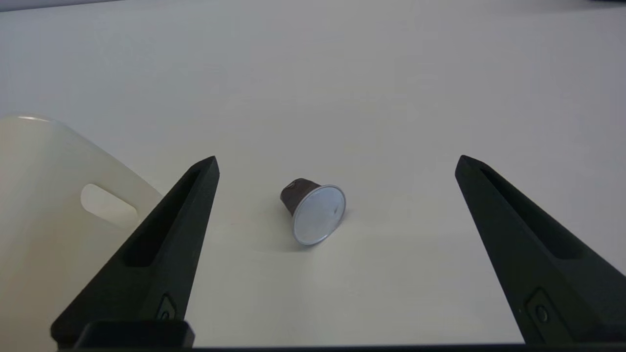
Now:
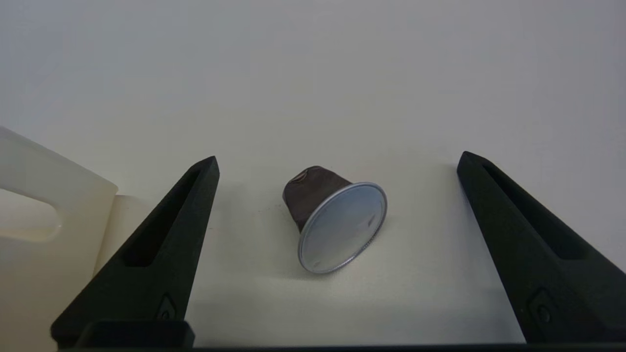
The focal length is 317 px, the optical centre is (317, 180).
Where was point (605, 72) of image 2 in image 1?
[481, 114]
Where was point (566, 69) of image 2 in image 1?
[458, 112]
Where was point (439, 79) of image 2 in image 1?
[379, 121]
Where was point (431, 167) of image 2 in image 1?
[374, 178]
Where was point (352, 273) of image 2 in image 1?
[326, 245]
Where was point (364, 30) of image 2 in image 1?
[329, 89]
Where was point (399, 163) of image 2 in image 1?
[354, 176]
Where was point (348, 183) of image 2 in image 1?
[318, 185]
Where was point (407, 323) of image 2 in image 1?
[360, 272]
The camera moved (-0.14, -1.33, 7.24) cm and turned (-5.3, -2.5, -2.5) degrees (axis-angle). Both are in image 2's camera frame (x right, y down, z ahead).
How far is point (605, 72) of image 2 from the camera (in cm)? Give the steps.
Match in image 1: (481, 114)
Lens distortion: small
Corrected for the turn = (481, 114) rotated by (5.3, 2.5, 2.5) degrees = (507, 89)
Parallax in x = 507 - 605 = -98 px
Pixels from centre = 507 - 317 = 190 px
Depth = (focal length × move right - pixels from centre × move ahead) / parallax = (317 × (-0.14) - 190 × 7.24) / (-98) = (-44.38 - 1375.6) / (-98) = -1419.98 / (-98) = 14.5 cm
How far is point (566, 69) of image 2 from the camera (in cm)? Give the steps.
Match in image 1: (458, 112)
Lens distortion: small
Corrected for the turn = (458, 112) rotated by (5.3, 2.5, 2.5) degrees = (482, 86)
Parallax in x = 482 - 566 = -84 px
Pixels from centre = 482 - 317 = 165 px
Depth = (focal length × move right - pixels from centre × move ahead) / parallax = (317 × (-0.14) - 165 × 7.24) / (-84) = (-44.38 - 1194.6) / (-84) = -1238.98 / (-84) = 14.7 cm
